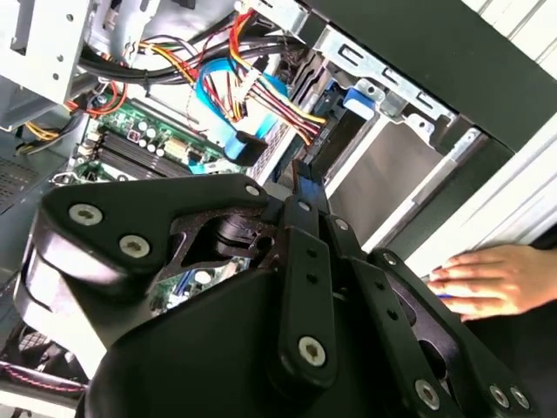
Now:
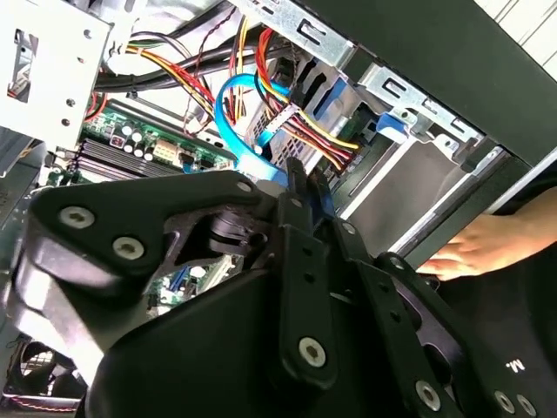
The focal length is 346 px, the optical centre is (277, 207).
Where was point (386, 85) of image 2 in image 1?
[342, 52]
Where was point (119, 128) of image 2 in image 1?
[137, 124]
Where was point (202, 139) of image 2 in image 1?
[212, 141]
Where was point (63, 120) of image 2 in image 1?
[54, 74]
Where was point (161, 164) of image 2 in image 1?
[172, 161]
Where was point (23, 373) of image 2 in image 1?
[22, 348]
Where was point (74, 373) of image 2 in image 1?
[67, 355]
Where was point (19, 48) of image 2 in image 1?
[21, 6]
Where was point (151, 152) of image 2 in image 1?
[163, 148]
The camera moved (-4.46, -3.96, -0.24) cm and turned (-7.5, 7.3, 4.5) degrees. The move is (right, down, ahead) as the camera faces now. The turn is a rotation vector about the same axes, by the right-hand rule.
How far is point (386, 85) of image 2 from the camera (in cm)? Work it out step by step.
Match in image 1: (342, 52)
Lens distortion: small
Corrected for the turn = (342, 52) rotated by (7.5, -7.3, -4.5) degrees = (285, -7)
Parallax in x = 285 - 386 = -101 px
Pixels from centre = 285 - 277 = 8 px
Depth = (focal length * move right - pixels from centre * move ahead) / parallax = (346 * (-4.46) - 8 * (-0.24)) / (-101) = (-1543.16 - (-1.92)) / (-101) = -1541.24 / (-101) = 15.3 cm
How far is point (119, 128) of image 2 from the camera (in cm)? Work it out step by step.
Match in image 1: (137, 124)
Lens distortion: small
Corrected for the turn = (137, 124) rotated by (7.5, -7.3, -4.5) degrees = (67, 81)
Parallax in x = 67 - 119 = -52 px
Pixels from centre = 67 - 277 = -210 px
Depth = (focal length * move right - pixels from centre * move ahead) / parallax = (346 * (-4.46) - (-210) * (-0.24)) / (-52) = (-1543.16 - 50.4) / (-52) = -1593.56 / (-52) = 30.6 cm
